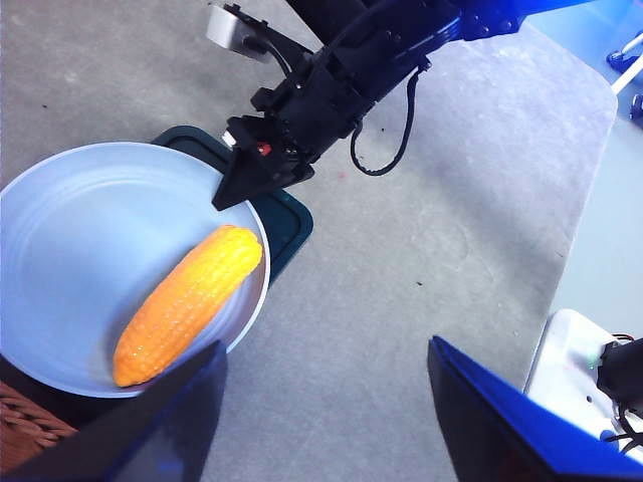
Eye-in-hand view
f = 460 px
Suppose the lens faces north horizontally: is the yellow-orange corn more to the west or east of the image centre?

west

If the gripper swept sideways toward the yellow-orange corn, which of its sides, right or left, would the gripper reach first, as seen from the camera?

right

